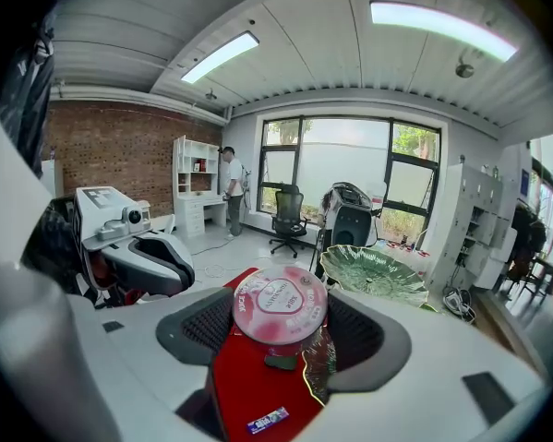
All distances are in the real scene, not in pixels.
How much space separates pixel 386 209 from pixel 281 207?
195.4cm

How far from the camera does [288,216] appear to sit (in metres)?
2.607

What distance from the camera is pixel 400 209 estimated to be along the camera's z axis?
198.9cm

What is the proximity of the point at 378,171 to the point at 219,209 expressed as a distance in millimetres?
3504

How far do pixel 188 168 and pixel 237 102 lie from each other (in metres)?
1.852

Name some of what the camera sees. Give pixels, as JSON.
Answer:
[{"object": "cup", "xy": [280, 304]}]

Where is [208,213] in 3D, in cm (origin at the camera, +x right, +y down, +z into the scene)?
(-176.9, -19.1, 342.0)

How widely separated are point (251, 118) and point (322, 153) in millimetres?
1817

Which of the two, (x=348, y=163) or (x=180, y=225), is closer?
(x=348, y=163)

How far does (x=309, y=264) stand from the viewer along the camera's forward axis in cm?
211.0

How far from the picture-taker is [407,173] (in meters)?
1.798

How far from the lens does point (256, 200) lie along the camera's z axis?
3391 millimetres

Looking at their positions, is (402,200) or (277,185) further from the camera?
(277,185)

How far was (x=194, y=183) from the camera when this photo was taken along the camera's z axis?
293.7 centimetres

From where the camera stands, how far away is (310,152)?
2618 millimetres

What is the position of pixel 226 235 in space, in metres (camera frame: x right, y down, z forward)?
(-1.053, 0.311, 2.856)

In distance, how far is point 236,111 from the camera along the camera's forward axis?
278.8 centimetres

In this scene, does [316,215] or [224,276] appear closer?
[224,276]
